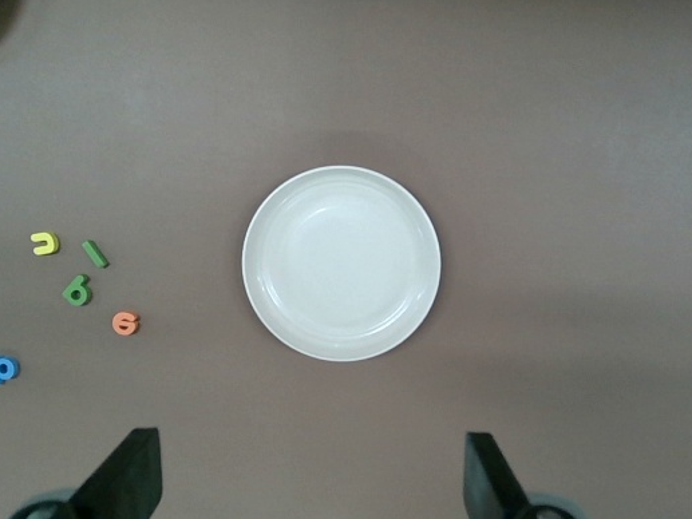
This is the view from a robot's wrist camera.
The gripper needs to line up with the beige plate at (x=340, y=264); what side-to-side move does that take? right 0.3 centimetres
How far is it, along the gripper's heading, from the fingertips to the beige plate at (x=340, y=264)? 37.6 centimetres
How much higher or lower than the tool line is the beige plate at (x=340, y=264), as seen by the wrist camera? up 0.7 centimetres
